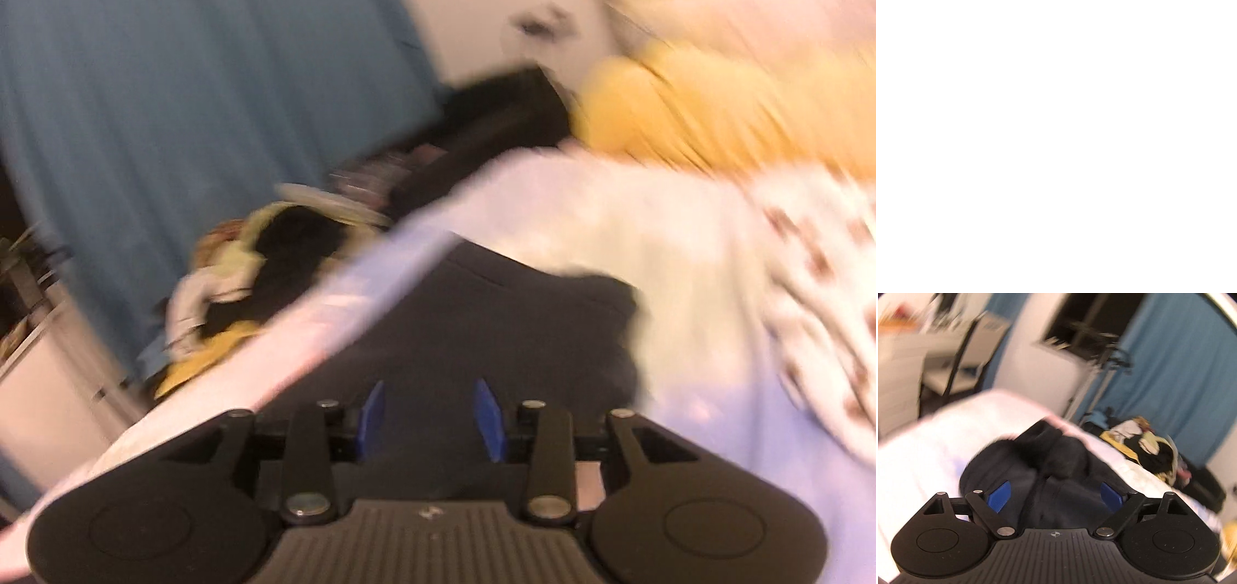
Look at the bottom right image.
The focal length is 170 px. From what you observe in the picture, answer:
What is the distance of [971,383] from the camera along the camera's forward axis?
1106mm

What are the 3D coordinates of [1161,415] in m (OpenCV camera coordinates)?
(1.029, -0.269, 1.400)

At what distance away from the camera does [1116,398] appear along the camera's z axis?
1.44 meters

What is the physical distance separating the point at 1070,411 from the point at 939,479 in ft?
4.09

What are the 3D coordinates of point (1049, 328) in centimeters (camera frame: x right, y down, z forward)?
(-5.9, -117.4, 144.0)

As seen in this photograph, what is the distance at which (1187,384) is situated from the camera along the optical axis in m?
1.18

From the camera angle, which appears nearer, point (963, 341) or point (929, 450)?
point (929, 450)

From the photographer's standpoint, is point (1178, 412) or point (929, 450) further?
point (1178, 412)

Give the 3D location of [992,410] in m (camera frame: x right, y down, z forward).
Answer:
(-0.170, -0.089, 0.432)

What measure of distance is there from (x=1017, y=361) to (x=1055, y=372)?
0.42 m

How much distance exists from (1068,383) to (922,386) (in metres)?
1.29

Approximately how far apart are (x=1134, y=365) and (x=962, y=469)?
150.3cm

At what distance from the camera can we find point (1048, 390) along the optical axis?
5.289 feet

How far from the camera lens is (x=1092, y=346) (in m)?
1.16

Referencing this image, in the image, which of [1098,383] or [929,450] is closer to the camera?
[929,450]

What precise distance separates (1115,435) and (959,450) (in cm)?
109.3

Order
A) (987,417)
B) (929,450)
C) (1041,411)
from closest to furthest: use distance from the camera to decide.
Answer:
1. (929,450)
2. (987,417)
3. (1041,411)

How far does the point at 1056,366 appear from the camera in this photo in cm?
149.9

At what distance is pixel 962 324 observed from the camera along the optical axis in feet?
3.29

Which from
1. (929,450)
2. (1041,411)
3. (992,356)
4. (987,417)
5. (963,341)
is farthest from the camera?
(992,356)

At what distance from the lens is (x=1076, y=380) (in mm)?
1513

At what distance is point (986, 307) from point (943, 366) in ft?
2.66

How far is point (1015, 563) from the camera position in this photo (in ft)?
0.15
